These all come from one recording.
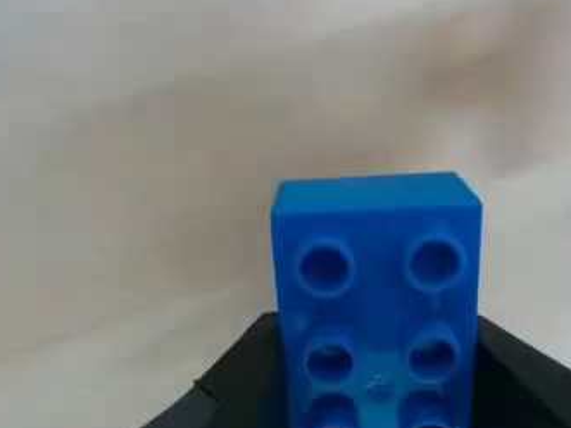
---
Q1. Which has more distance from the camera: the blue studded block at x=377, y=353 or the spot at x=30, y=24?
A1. spot at x=30, y=24

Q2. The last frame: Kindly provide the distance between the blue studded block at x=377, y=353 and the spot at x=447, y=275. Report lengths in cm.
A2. 1.7

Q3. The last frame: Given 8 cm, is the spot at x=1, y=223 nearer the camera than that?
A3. No.

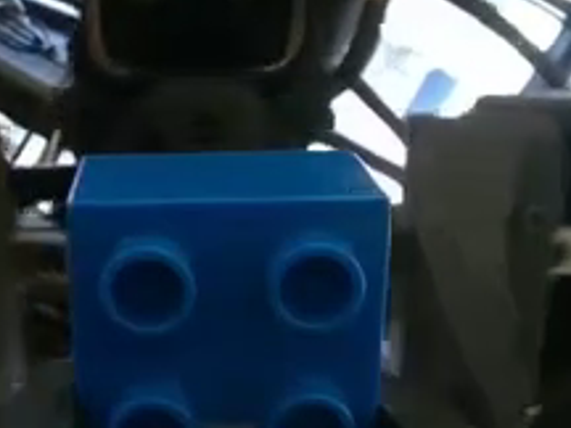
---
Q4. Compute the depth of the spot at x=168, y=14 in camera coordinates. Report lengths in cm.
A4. 18.2

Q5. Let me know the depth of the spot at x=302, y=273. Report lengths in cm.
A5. 8.6

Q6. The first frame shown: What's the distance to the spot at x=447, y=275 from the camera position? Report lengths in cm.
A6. 8.2

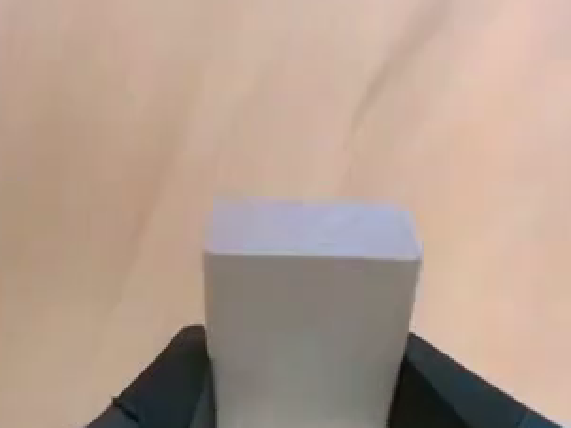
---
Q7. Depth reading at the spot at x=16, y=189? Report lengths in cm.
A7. 14.8

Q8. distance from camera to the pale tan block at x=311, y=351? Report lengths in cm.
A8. 8.8

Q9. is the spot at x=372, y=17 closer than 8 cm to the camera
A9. No.

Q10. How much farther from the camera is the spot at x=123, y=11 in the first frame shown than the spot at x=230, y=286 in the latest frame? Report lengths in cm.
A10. 3.9

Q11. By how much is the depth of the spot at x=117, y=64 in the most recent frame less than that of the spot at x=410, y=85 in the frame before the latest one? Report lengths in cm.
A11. 358.4

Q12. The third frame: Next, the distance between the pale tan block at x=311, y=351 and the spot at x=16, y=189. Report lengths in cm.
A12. 9.6

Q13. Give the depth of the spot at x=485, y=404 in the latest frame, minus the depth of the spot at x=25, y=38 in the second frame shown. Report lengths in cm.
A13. -102.0

